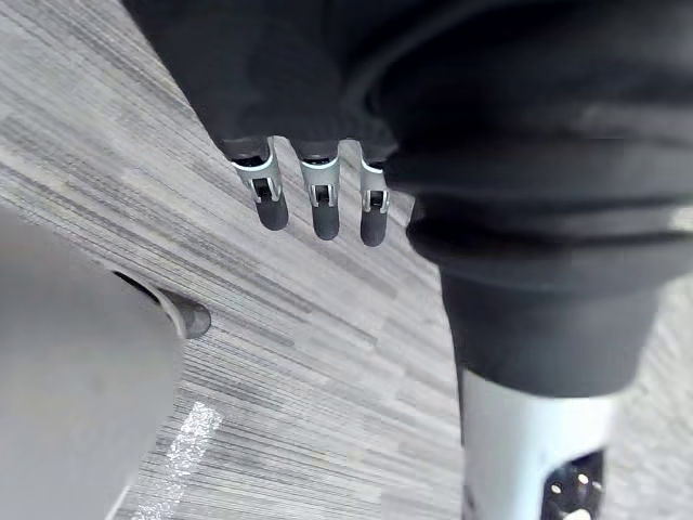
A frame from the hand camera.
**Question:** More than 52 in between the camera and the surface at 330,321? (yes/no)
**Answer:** no

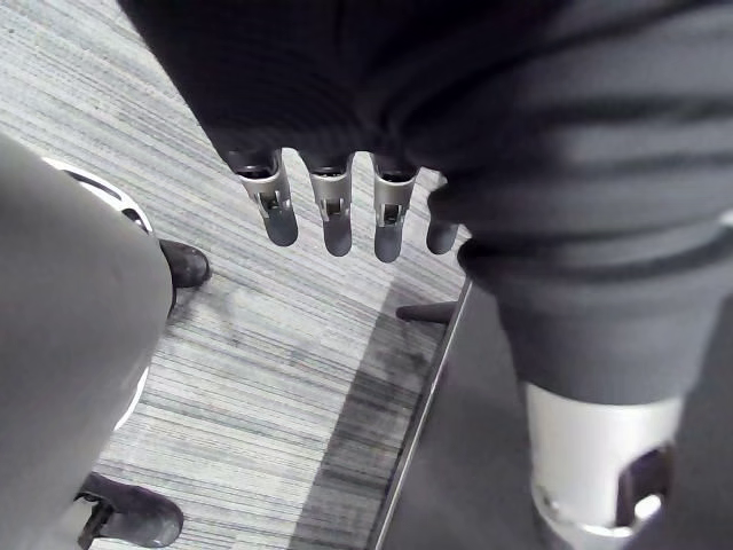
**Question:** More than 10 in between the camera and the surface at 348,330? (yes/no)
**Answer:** yes

